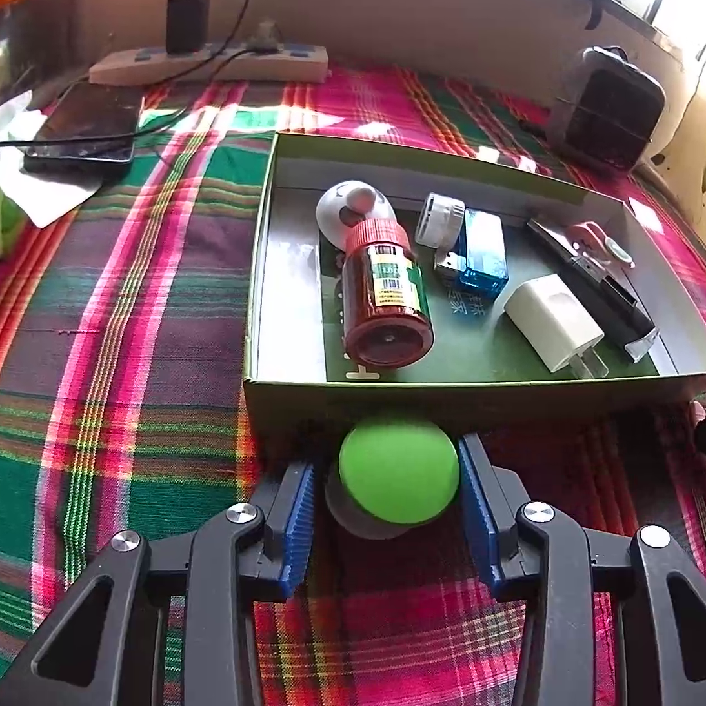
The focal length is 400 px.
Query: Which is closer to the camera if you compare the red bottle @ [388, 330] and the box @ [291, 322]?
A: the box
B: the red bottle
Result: B
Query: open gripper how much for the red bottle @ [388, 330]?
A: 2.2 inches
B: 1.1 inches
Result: B
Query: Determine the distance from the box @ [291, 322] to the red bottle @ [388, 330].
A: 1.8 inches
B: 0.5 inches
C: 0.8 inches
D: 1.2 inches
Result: A
